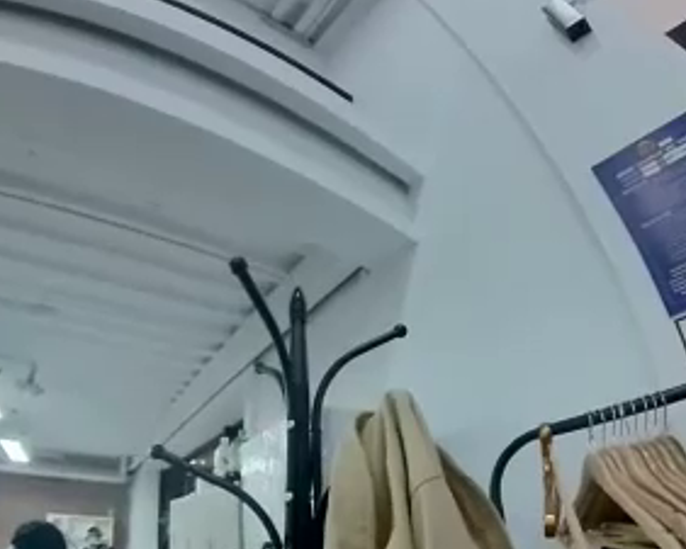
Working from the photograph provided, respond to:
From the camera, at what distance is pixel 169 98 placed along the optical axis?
951mm

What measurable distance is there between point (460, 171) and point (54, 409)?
379.3 cm

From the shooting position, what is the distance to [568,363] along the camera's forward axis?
0.79 m

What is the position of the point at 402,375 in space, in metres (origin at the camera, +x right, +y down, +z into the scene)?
(0.204, 0.330, 1.197)

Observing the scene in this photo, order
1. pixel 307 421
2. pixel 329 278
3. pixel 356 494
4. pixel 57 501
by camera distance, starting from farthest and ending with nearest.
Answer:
pixel 57 501, pixel 329 278, pixel 307 421, pixel 356 494

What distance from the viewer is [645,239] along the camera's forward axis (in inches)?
29.47

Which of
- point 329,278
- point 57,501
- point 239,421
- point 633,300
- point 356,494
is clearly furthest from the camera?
point 57,501

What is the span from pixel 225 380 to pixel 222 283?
76.4 centimetres

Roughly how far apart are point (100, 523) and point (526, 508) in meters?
5.06

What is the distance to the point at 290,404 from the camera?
0.44 metres

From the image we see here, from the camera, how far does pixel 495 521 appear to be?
0.24 metres

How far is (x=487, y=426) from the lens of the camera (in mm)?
888

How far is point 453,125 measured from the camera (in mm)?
1460

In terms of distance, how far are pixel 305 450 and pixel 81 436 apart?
4.61m

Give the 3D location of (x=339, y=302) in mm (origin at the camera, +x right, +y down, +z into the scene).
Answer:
(-15, 120, 1641)

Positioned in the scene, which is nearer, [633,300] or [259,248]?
[633,300]

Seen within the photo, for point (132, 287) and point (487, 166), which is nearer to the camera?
point (487, 166)

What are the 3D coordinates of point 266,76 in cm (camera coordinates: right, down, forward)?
(-22.5, -62.8, 114.8)

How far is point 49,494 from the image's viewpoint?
10.349ft

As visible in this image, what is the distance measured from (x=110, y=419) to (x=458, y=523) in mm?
4016

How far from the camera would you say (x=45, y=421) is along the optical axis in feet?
9.73

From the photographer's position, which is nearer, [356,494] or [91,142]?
[356,494]

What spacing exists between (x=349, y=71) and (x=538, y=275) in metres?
2.08
